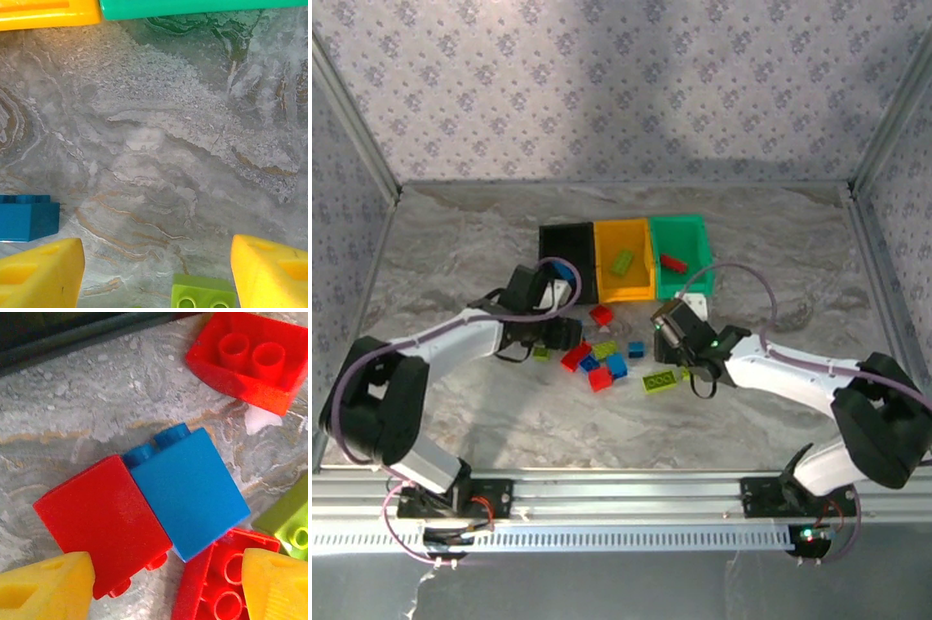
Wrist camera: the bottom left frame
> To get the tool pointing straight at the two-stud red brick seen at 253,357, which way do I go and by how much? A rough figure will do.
right 4cm / up 6cm
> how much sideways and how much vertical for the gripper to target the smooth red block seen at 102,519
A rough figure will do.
left 2cm / up 1cm
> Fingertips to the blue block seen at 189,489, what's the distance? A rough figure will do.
3cm
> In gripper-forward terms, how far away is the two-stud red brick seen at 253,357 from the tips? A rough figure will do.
6cm
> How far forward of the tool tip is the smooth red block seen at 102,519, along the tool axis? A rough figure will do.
1cm
